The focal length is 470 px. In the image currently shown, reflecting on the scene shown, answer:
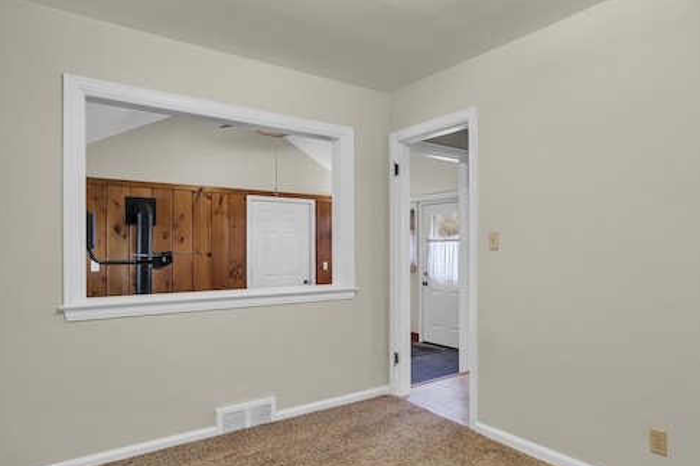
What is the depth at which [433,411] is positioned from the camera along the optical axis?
338 centimetres

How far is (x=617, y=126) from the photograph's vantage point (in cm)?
228

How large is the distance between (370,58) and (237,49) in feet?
2.77

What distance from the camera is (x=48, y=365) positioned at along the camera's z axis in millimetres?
2571

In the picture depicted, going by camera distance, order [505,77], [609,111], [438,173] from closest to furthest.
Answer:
[609,111]
[505,77]
[438,173]

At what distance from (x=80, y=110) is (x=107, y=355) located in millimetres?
1347

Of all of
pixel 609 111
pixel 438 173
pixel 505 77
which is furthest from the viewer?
pixel 438 173

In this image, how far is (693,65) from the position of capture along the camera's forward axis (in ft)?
6.53

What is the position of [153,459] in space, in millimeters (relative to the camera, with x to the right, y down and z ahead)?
(-1112, 1297, 2717)

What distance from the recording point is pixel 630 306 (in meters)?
2.19

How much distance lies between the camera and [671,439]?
1996 millimetres

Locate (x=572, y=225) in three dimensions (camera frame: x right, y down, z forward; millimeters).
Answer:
(1210, -38, 2475)

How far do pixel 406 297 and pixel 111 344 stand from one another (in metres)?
2.08

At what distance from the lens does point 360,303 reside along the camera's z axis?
3704 millimetres

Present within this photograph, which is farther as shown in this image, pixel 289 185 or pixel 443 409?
pixel 289 185

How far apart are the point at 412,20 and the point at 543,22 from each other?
0.73 m

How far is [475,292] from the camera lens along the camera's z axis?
9.91ft

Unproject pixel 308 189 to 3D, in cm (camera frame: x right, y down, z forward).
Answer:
(-56, -59, 668)

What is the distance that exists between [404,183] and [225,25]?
67.5 inches

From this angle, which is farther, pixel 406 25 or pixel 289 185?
pixel 289 185

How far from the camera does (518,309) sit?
2749 mm

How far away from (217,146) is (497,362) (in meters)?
4.47

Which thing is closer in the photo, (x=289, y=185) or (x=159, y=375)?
(x=159, y=375)
